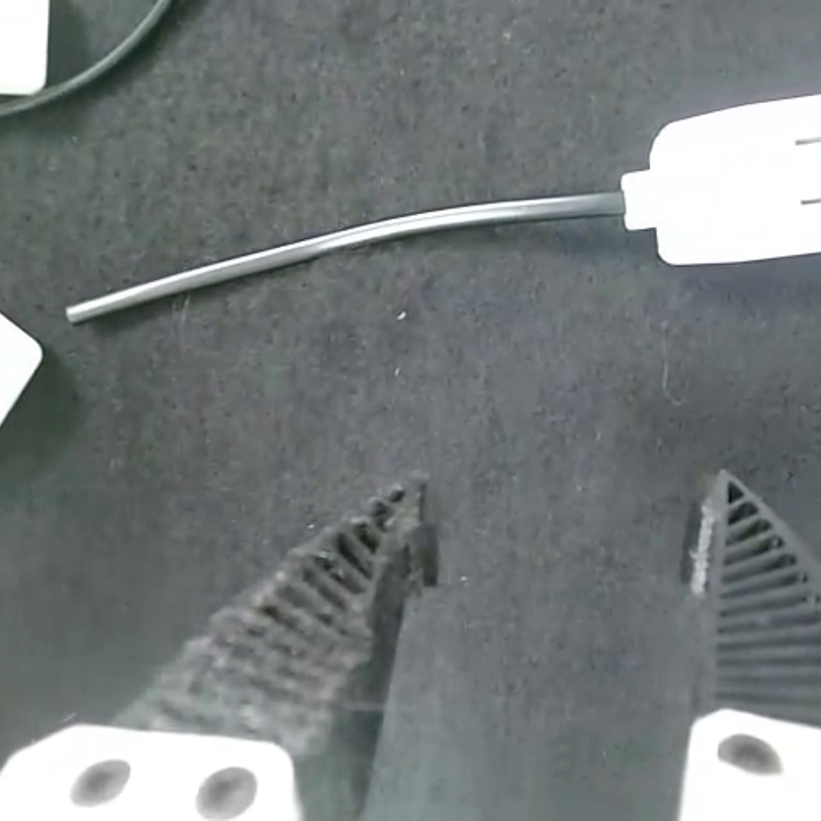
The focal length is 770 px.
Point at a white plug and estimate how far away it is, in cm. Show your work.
Pixel: (804, 175)
Endpoints: (758, 105), (780, 256)
Size in the image = √((780 − 758)² + (256 − 105)²) = 153 px
Real size ≈ 3.1 cm
Depth = focal length × real size ÷ size in the image = 770 × 3.1 ÷ 153 = 15.6 cm
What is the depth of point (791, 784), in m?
0.072
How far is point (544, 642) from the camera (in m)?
0.180
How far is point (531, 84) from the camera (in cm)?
17.5
